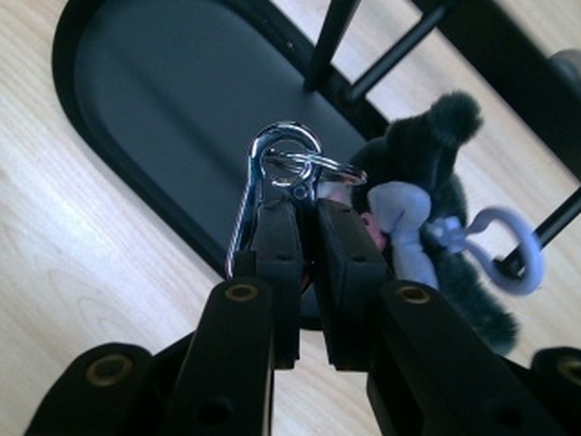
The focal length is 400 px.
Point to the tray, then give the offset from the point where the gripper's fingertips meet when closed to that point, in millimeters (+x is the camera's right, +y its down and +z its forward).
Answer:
[160, 100], offset (-98, -92, 170)

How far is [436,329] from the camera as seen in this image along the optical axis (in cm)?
6.3

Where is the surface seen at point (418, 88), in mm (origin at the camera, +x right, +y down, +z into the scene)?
(96, -98, 302)

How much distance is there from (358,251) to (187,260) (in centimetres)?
22.9

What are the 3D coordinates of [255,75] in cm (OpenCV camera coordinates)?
(-2.6, -10.4, 28.7)

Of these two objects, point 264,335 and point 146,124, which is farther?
point 146,124

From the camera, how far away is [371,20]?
297 millimetres

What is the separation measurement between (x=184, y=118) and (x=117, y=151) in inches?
2.15

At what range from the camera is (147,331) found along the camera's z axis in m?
0.289

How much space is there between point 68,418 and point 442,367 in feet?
0.161

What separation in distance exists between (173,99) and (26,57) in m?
0.111

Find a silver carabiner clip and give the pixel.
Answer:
[265,186]

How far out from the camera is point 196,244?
0.287 meters

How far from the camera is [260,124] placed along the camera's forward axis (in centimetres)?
28.9

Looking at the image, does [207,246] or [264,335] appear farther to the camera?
[207,246]

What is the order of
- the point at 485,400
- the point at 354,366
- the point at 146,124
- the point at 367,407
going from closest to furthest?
the point at 485,400 → the point at 354,366 → the point at 146,124 → the point at 367,407

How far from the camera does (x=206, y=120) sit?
0.937ft

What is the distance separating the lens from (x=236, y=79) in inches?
11.26

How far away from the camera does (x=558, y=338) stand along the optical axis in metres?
0.315
